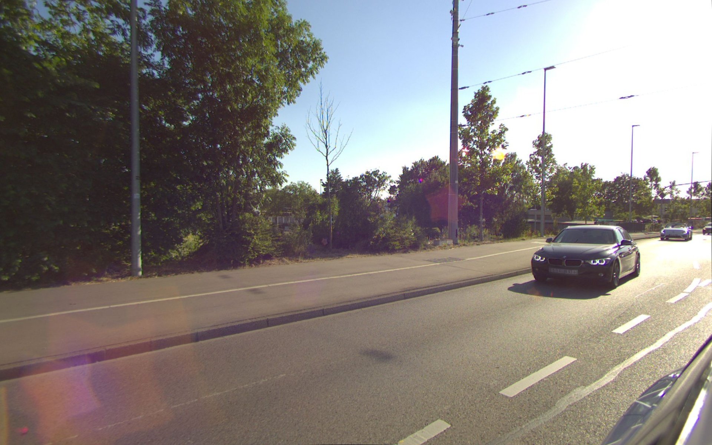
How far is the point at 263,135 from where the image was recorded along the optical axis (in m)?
10.5

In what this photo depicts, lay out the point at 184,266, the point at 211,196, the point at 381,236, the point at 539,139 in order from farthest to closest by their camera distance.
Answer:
the point at 539,139 → the point at 381,236 → the point at 211,196 → the point at 184,266

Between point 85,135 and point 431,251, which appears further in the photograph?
point 431,251

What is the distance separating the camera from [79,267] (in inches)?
304

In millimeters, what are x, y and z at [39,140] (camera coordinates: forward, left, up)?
(7653, 6476, 1559)

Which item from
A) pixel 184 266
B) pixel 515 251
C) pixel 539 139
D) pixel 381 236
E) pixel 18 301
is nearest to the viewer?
pixel 18 301

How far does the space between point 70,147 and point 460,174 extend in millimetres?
17933

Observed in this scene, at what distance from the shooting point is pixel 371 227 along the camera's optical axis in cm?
1334

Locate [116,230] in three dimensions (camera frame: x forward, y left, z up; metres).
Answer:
(9.35, 5.96, -0.29)

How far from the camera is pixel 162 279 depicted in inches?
309

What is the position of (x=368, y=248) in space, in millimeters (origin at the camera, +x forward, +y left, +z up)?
(13583, -620, -1073)

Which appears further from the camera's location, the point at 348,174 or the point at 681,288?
the point at 348,174

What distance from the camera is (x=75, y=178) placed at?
7.78 m

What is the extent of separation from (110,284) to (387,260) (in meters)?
7.20

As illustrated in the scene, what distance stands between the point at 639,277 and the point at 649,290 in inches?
83.1

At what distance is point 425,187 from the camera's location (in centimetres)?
6600

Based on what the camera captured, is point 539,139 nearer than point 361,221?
No

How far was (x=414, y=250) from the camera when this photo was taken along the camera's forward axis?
1435cm

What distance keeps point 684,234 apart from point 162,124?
1511 inches

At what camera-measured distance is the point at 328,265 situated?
33.3ft

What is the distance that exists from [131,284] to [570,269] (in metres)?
9.54

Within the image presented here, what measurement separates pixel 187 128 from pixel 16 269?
4.37 metres

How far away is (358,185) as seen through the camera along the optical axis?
14928mm
